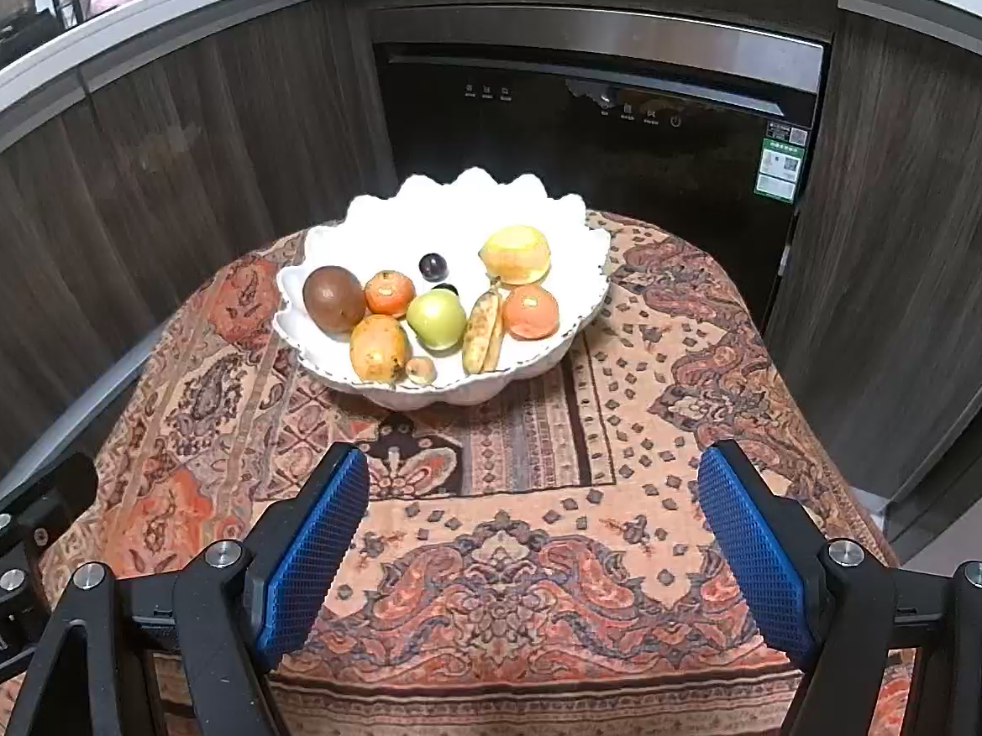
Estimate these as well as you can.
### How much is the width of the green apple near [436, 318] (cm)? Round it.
Around 4 centimeters across.

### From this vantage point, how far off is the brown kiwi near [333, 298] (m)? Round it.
It's about 0.40 meters away.

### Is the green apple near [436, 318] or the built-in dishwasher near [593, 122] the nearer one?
The green apple, it seems.

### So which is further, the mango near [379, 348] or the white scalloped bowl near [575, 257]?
The white scalloped bowl, it's more distant.

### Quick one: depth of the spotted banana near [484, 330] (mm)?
Estimated at 403 millimeters.

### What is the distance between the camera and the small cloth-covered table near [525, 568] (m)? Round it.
I'd estimate 0.29 meters.

